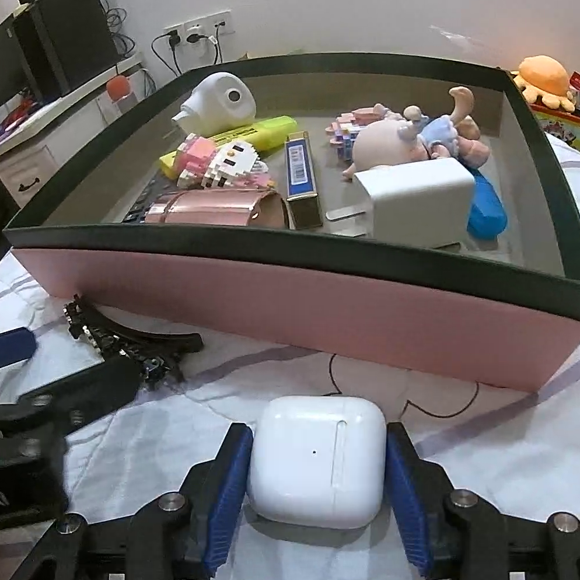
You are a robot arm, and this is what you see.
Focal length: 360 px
Query: How wide is the white charger block at pixel column 319, row 450 where the fingers would close on it in mm? A rough figure will do. Say it as you would aloud.
Result: Forty millimetres
Query: Who is nearer to the camera, the yellow highlighter at pixel column 267, row 134 or the white charger block at pixel column 319, row 450?
Result: The white charger block
